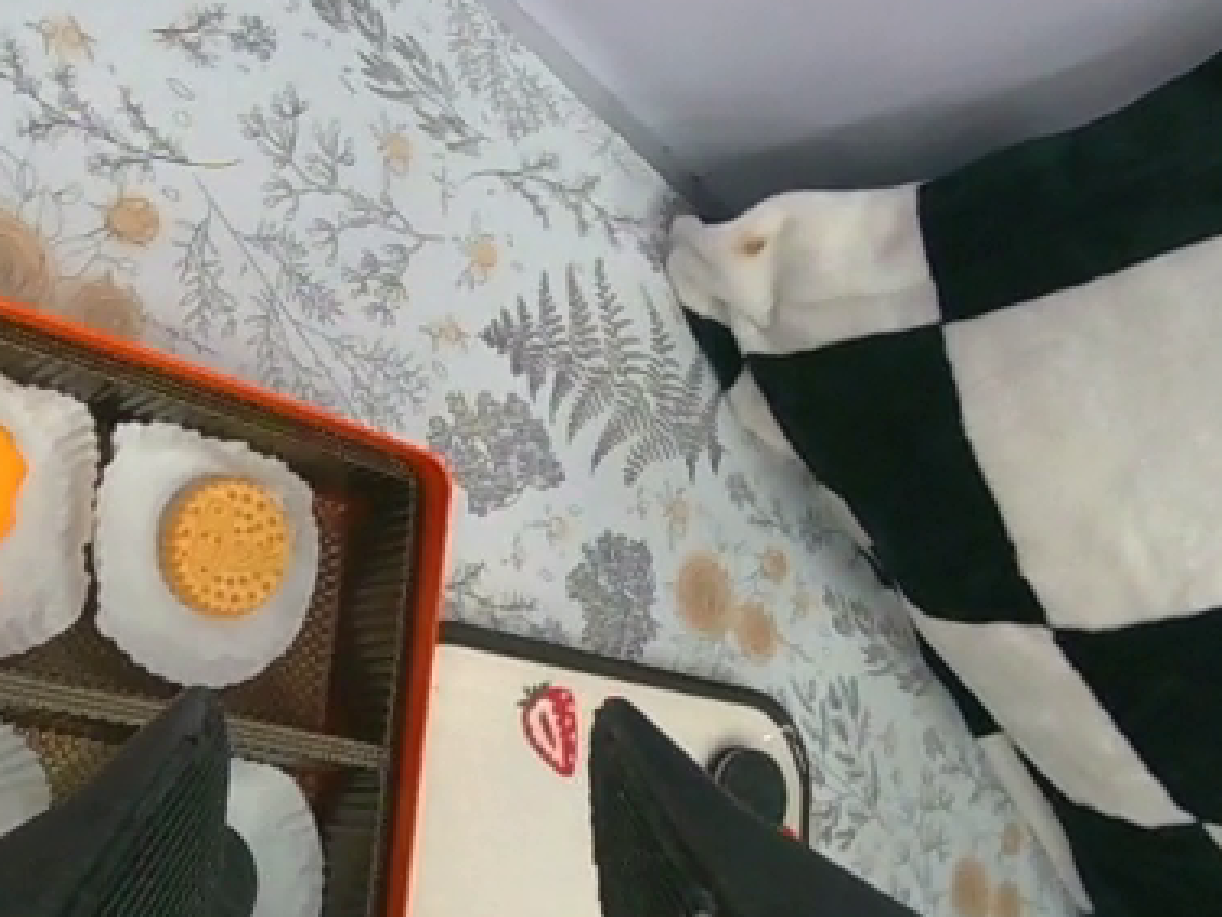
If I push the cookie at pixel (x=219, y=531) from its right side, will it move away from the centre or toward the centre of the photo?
away from the centre

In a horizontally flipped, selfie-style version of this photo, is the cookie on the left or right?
right

